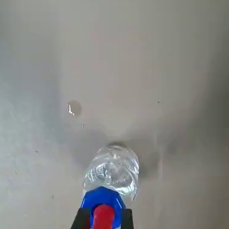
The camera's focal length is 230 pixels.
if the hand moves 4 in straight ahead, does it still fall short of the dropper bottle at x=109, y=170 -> Nope.
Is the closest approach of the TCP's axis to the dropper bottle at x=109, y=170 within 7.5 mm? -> Nope.
